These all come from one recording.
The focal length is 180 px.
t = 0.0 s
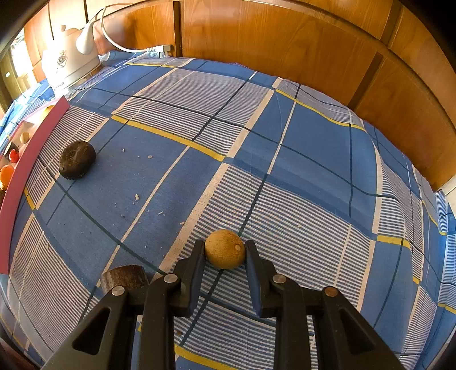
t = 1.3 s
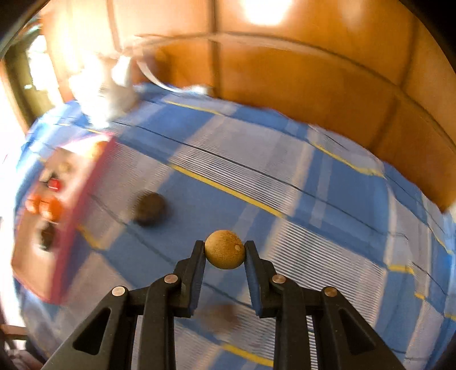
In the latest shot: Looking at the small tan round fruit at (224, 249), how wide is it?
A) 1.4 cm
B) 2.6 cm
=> B) 2.6 cm
